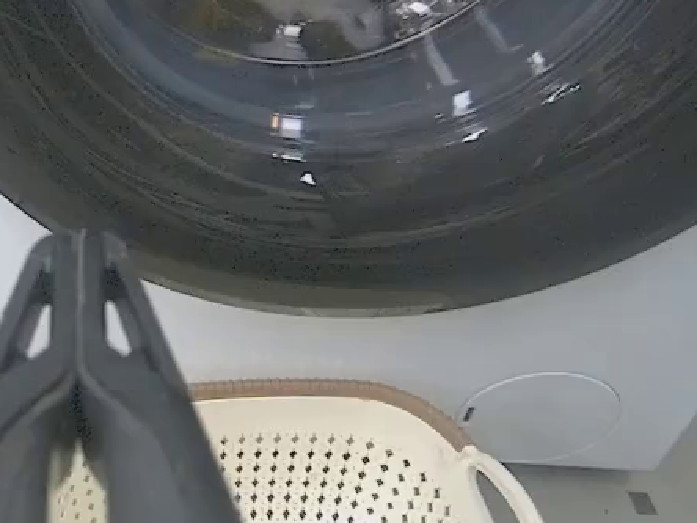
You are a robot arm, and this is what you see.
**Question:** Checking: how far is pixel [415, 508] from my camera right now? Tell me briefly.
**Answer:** The z-distance from the camera to pixel [415, 508] is 59.9 centimeters.

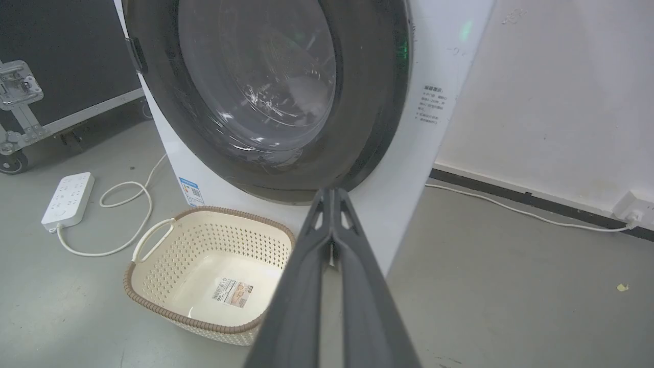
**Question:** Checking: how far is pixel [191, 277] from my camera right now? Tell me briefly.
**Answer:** The z-distance from the camera to pixel [191, 277] is 61.1 centimeters.

